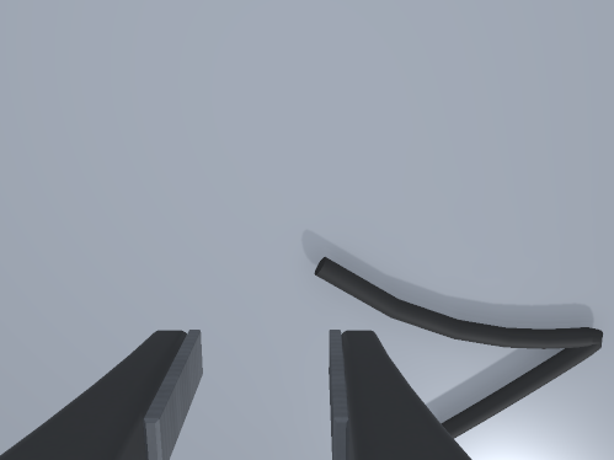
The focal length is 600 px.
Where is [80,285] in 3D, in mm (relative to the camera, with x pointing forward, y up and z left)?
(169, -16, 63)

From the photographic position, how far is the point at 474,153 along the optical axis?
0.532 feet

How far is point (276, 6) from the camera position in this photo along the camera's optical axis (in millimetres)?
149

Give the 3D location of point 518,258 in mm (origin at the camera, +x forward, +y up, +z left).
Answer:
(172, -8, -61)

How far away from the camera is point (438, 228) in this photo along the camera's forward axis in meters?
0.168

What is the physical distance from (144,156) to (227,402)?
7.8cm

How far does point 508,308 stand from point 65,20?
0.143 metres

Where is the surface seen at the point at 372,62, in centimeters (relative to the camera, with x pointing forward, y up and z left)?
(15.4, 4.3, -1.7)

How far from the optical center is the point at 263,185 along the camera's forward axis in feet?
0.532

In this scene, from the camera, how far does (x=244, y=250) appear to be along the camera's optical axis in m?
0.168

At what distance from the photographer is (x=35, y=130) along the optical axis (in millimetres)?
155

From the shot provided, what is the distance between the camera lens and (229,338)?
0.176 meters

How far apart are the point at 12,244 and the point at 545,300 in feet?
0.498

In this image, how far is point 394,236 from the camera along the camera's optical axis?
0.168 m

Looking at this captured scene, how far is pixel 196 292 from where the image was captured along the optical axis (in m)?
0.171

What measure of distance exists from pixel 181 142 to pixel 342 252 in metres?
0.053
